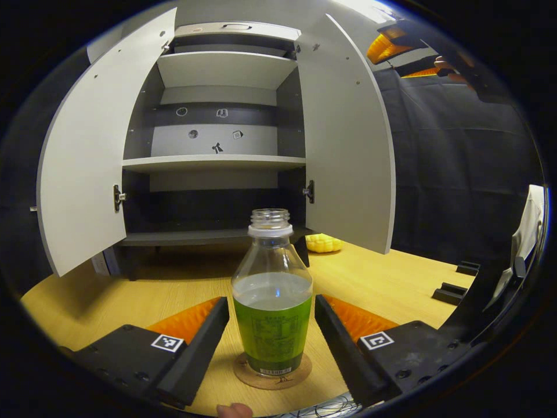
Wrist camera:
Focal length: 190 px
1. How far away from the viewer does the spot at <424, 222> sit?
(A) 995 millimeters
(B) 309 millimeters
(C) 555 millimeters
A
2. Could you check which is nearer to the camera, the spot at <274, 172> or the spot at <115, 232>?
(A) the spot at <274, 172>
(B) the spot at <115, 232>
B
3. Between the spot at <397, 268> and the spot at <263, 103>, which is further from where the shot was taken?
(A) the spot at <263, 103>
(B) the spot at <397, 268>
A
